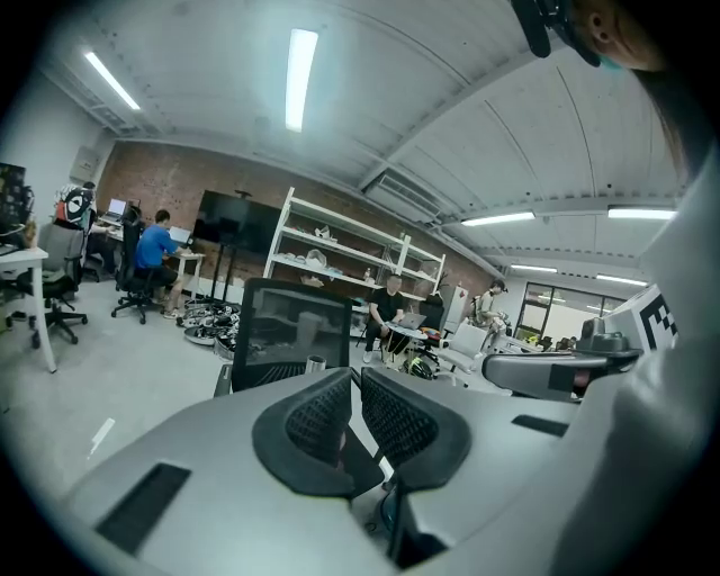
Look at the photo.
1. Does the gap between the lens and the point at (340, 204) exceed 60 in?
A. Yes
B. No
A.
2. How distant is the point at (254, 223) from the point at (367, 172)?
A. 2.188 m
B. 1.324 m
A.
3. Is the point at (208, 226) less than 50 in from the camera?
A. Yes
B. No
B.
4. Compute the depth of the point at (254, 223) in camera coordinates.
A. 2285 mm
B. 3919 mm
A.
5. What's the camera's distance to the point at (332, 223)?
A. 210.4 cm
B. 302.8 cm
B.
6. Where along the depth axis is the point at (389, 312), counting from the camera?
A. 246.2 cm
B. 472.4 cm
A.
